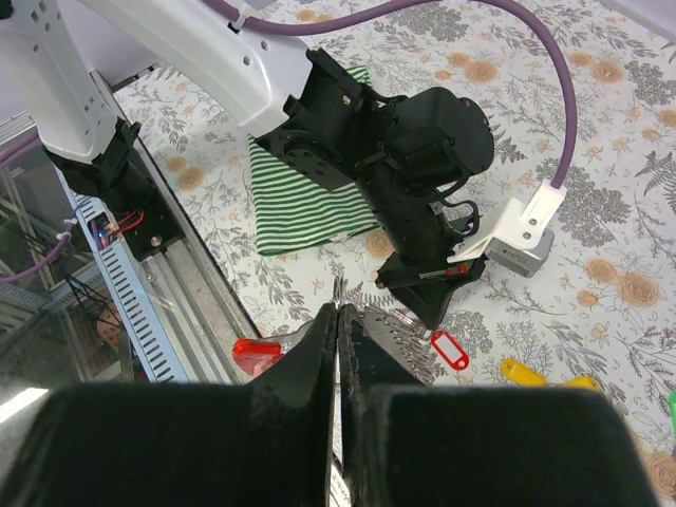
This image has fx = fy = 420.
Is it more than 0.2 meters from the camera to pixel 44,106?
Yes.
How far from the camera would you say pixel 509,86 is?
Around 0.587 meters.
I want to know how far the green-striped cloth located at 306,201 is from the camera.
Around 0.538 meters.
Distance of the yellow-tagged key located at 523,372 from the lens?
Around 0.424 meters.
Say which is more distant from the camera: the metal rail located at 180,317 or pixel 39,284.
Pixel 39,284.
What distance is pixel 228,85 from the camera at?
Around 0.267 meters.
